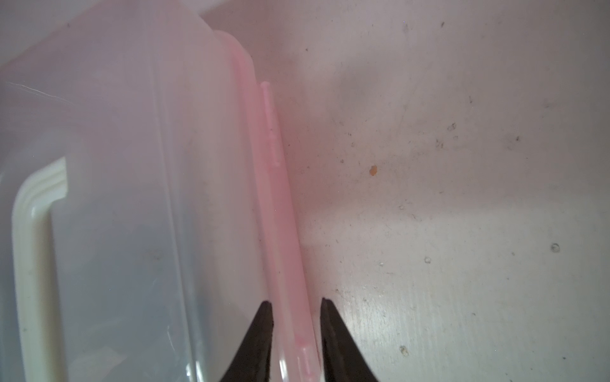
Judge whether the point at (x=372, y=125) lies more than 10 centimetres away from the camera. yes
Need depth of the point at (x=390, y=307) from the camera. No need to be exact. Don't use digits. seventeen centimetres
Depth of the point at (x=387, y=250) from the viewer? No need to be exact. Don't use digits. seventeen centimetres
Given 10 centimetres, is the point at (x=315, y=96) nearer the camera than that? no
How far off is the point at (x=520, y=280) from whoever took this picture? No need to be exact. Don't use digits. fifteen centimetres
